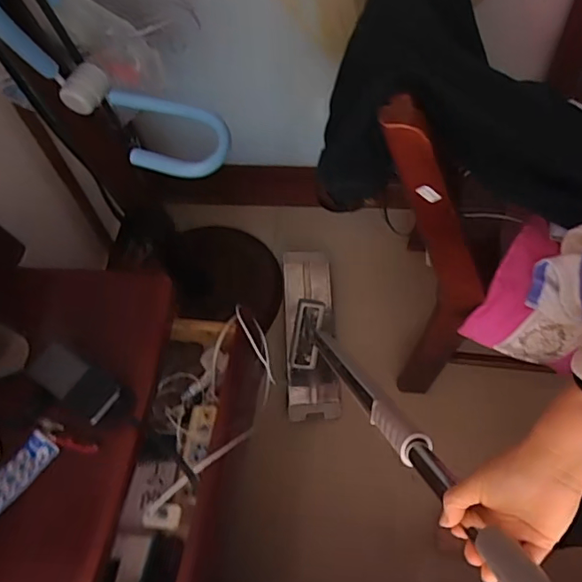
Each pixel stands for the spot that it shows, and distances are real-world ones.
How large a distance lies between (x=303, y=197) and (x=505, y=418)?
0.83m

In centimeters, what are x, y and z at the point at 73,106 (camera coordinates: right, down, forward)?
(-29.8, -26.2, 74.4)

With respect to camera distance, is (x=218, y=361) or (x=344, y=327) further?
(x=344, y=327)

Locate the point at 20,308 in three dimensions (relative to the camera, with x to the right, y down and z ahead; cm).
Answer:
(-38.1, 2.2, 79.5)

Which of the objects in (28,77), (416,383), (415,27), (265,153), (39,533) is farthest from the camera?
(265,153)

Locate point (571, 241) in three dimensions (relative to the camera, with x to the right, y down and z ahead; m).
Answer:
(0.422, -0.074, 0.691)

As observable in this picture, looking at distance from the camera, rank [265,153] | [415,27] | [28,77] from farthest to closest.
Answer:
[265,153] > [28,77] > [415,27]

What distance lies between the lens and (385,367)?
1.44 meters

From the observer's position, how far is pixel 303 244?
1.36 meters

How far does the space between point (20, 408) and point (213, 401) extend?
0.26 m

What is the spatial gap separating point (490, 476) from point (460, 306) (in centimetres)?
39.7

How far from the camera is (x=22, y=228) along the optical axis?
1161mm

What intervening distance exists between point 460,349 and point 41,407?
0.67m

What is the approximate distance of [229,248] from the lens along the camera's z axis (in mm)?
1356

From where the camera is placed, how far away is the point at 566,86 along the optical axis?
3.776ft

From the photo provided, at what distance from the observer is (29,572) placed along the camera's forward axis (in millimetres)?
771

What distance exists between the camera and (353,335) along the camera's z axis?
1421mm

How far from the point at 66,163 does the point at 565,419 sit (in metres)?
1.02

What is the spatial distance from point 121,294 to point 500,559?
0.67 metres

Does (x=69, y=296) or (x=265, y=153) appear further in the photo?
(x=265, y=153)

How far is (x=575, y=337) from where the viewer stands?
69.9cm

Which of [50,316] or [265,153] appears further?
[265,153]

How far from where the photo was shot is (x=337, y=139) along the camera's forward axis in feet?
1.99
